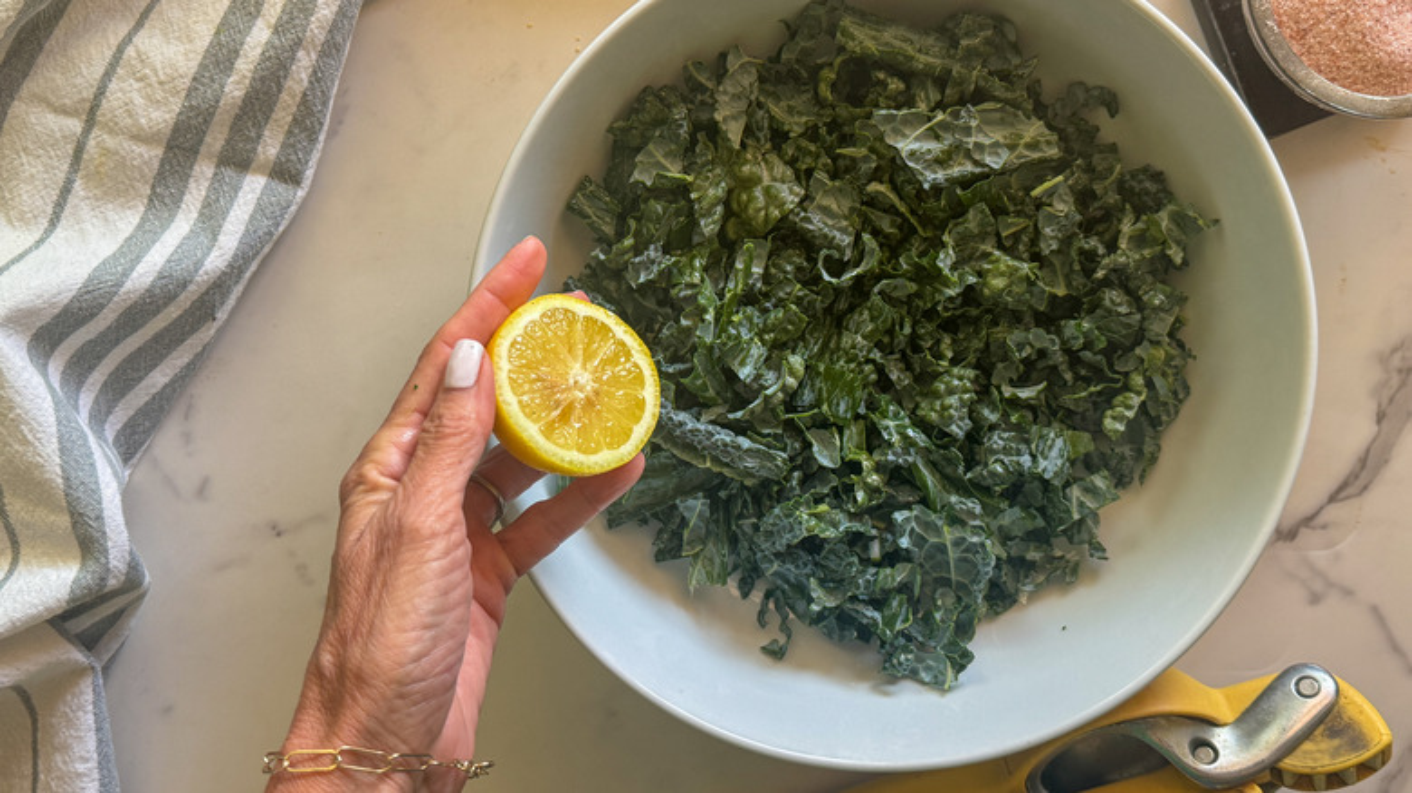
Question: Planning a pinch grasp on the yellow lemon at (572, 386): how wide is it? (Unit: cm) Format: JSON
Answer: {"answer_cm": 5.3}

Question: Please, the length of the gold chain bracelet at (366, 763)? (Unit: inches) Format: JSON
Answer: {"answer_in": 2.5}

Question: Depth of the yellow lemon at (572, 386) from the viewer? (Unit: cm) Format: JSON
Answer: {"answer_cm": 41.4}

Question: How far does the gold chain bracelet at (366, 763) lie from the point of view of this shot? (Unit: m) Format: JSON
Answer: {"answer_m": 0.401}

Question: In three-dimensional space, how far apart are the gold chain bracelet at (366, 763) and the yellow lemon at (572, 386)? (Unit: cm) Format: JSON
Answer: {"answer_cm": 12.0}

